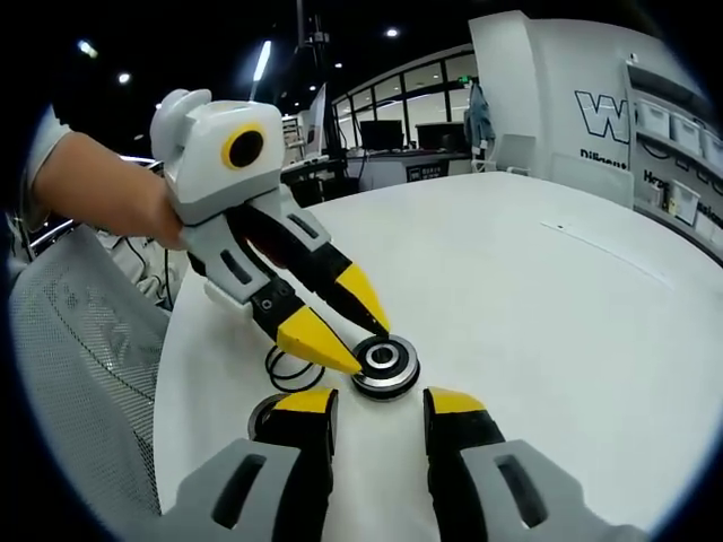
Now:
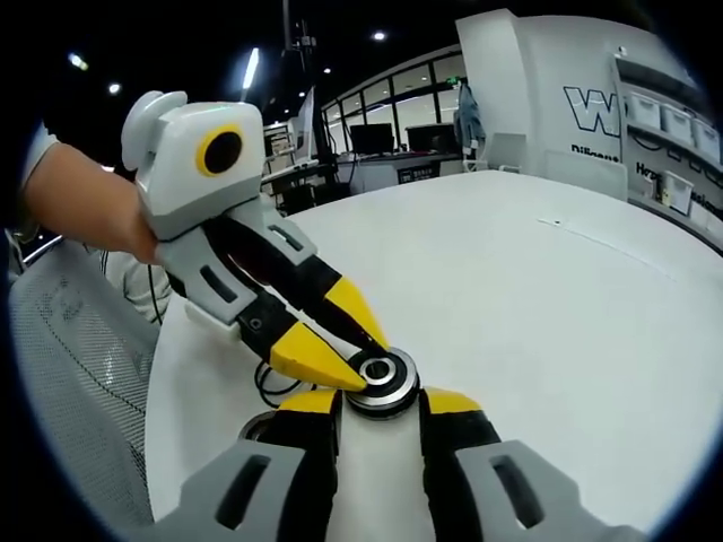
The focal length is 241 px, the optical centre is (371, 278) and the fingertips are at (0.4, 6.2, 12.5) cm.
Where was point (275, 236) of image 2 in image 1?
[292, 224]
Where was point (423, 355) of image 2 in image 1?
[424, 346]
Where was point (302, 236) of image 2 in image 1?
[317, 225]
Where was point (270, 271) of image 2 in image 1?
[287, 255]
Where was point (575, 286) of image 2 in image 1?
[573, 290]
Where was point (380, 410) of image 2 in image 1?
[382, 391]
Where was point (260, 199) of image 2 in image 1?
[279, 190]
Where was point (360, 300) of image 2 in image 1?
[368, 286]
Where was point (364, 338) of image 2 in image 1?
[369, 320]
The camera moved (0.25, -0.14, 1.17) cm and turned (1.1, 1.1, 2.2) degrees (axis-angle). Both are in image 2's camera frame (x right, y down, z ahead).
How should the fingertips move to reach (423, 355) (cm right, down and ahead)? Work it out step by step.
Same point in image 1: (424, 346)
Lens distortion: small
Corrected for the turn = (424, 346) rotated by (-1.1, -1.1, -2.2) degrees = (422, 349)
Parallax in y = 349 - 355 = -6 px, too small to triangulate
Depth ~ 15.1 cm
Right of the camera ~ 3.4 cm
Down from the camera ~ 5.1 cm
Offset = (right, down, depth) - fingertips = (3.4, 5.1, 15.1) - (0.4, 6.2, 12.5) = (3.0, -1.1, 2.6) cm
Would closing now pinch that exact spot? no
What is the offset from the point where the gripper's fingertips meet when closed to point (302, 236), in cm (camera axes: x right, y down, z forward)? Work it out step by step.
Same point in image 1: (317, 225)
Lens distortion: small
Corrected for the turn = (317, 225) rotated by (-1.1, -1.1, -2.2) degrees = (310, 232)
Parallax in x = 310 - 302 = 8 px, too small to triangulate
Depth ~ 14.5 cm
Right of the camera ~ -4.4 cm
Down from the camera ~ -2.6 cm
Offset = (right, down, depth) - fingertips = (-4.4, -2.6, 14.5) - (0.4, 6.2, 12.5) = (-4.8, -8.8, 2.0) cm
Would closing now pinch that exact spot? no
